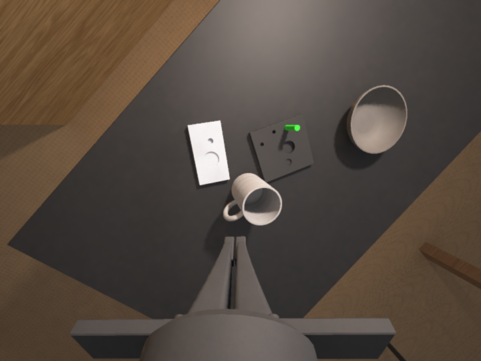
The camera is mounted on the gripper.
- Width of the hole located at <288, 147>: 2.9 cm
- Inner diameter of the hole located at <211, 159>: 3.3 cm
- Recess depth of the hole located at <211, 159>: 0.4 cm
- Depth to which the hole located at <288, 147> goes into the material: 1.0 cm
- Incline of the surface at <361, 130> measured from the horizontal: 1°
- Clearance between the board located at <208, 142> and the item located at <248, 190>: 1.4 cm
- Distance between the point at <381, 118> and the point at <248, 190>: 38.5 cm
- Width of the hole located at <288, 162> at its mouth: 1.6 cm
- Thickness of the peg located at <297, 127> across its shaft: 1.1 cm
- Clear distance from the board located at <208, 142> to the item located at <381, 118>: 27.2 cm
